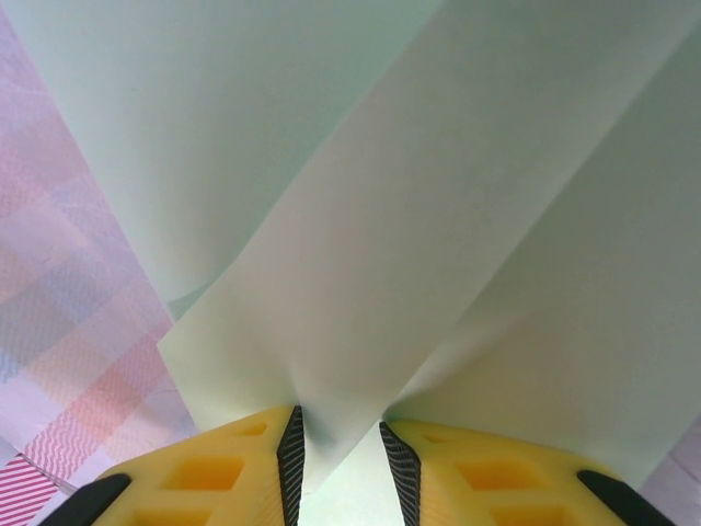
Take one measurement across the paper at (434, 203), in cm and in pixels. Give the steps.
Actual size ≈ 2.3 cm
Edge pixels: (339, 126), (504, 260)
Apparent size = √((504 - 339)² + (260 - 126)²) = 213 px
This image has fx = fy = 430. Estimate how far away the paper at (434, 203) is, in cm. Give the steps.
Depth = focal length · actual size / apparent size = 430 · 2.3 / 213 = 4.6 cm
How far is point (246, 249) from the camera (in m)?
0.067
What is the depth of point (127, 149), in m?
0.064
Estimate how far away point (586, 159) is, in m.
0.038
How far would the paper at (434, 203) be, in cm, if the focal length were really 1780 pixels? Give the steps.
Depth = focal length · actual size / apparent size = 1780 · 2.3 / 213 = 19.2 cm
